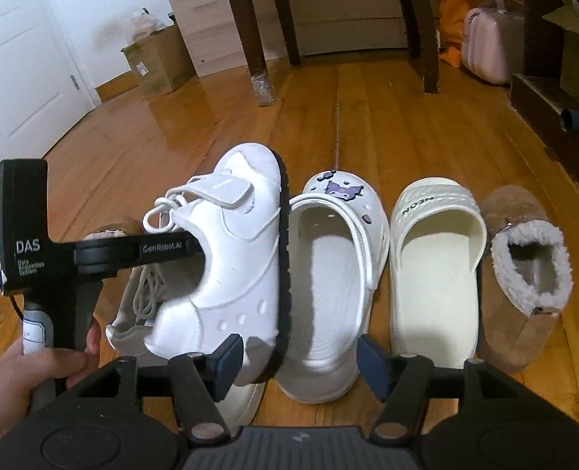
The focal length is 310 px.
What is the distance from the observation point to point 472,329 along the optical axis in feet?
0.794

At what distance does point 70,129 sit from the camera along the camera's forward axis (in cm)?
135.7

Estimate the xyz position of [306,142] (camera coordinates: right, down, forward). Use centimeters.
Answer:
(3.2, -17.7, 57.3)

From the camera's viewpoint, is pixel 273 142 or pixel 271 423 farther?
pixel 273 142

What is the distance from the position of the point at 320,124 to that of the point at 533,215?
461 millimetres

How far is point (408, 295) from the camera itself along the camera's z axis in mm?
285

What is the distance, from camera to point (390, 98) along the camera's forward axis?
0.648 metres

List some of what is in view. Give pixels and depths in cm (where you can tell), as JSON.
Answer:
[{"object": "purple charm", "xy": [344, 191]}, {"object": "pink case", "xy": [491, 44], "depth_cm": 54.2}, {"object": "cream slide", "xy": [432, 270], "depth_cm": 29.7}, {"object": "brown fur-lined slipper", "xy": [525, 270]}]

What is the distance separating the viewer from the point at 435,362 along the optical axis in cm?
23.3

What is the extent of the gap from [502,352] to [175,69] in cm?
134.5

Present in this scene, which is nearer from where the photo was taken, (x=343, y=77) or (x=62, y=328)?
(x=62, y=328)

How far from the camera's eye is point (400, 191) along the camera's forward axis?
1.398 feet

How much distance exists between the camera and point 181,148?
0.695 m

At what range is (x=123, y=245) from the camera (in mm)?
157

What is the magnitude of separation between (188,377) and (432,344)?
0.237 m

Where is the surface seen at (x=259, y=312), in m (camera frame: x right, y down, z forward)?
(-0.018, 0.047, 0.187)

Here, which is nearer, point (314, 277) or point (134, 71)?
point (314, 277)

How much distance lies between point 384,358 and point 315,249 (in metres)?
0.235
